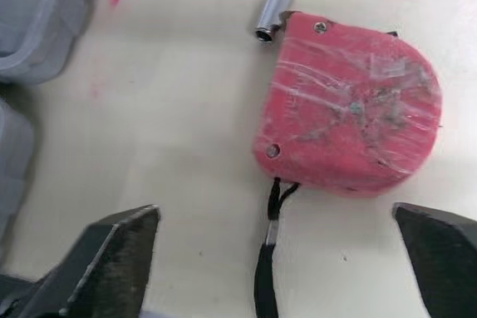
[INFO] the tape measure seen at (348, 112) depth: 107 millimetres.
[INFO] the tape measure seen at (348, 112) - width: 56 millimetres.
